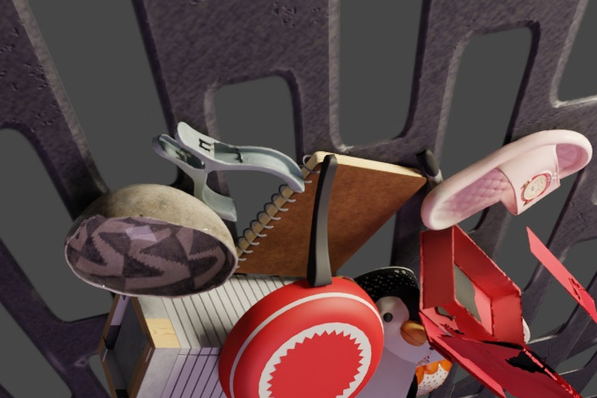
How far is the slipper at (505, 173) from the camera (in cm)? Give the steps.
Edge pixels: (426, 228), (586, 137)
Actual size across the line of sight ≈ 22.3 cm
Size in pixels = sqrt((586 - 426)^2 + (228 - 137)^2) = 184 px
Focal length ≈ 840 px
Distance = focal length * actual size / size in pixels = 840 * 22.3 / 184 = 101.8 cm
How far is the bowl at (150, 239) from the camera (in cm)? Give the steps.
Edge pixels: (64, 240), (234, 240)
Actual size across the line of sight ≈ 18.0 cm
Size in pixels = 234 - 64 = 170 px
Distance = focal length * actual size / size in pixels = 840 * 18.0 / 170 = 88.9 cm
